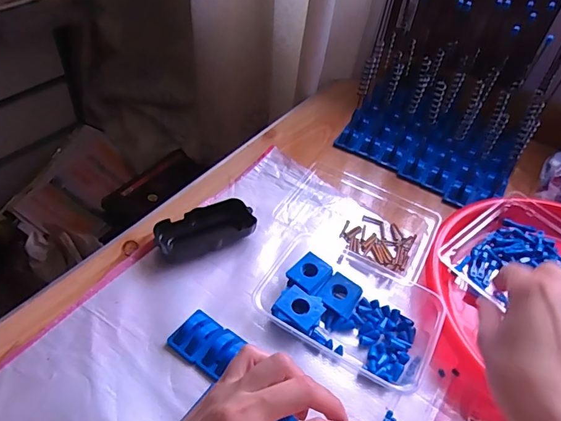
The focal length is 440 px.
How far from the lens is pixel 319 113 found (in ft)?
2.330

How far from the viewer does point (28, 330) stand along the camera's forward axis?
409 mm

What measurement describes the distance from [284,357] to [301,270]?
0.578 feet

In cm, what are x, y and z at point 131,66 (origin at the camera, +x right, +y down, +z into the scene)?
(-40.2, -38.8, 117.6)

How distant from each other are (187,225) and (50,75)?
0.799 m

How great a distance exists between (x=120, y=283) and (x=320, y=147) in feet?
1.139

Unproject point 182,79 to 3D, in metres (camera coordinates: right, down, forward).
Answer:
(-0.263, -0.354, 1.174)

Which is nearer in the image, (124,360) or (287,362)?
(287,362)

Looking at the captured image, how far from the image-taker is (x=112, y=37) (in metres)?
1.141

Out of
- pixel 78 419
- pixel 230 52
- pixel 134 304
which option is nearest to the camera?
pixel 78 419

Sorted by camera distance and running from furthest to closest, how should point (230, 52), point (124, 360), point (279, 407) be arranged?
point (230, 52), point (124, 360), point (279, 407)

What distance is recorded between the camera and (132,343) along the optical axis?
1.337 ft

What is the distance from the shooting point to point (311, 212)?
554 mm

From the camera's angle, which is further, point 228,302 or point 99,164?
point 99,164

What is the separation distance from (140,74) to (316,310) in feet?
3.243

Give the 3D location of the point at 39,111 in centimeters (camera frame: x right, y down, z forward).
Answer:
(-60.2, -24.8, 109.1)

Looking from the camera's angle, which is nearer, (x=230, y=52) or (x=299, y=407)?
(x=299, y=407)

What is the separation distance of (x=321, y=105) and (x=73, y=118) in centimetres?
77.4

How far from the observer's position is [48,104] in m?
1.096

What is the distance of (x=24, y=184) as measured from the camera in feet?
3.733

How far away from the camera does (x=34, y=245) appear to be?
0.930m

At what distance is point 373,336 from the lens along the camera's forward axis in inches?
16.99

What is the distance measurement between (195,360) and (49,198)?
89.7 cm
